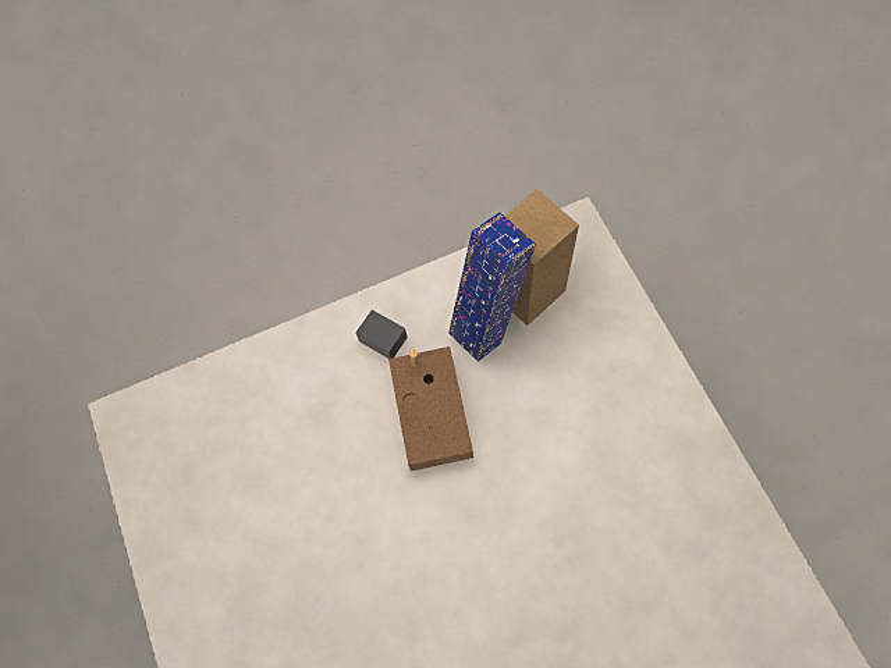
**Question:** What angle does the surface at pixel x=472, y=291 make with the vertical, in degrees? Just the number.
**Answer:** 13

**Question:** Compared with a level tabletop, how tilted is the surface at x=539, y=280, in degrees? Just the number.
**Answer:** 90

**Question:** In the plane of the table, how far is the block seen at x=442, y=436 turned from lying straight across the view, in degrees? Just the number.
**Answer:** 79

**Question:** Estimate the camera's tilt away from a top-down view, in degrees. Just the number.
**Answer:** 22

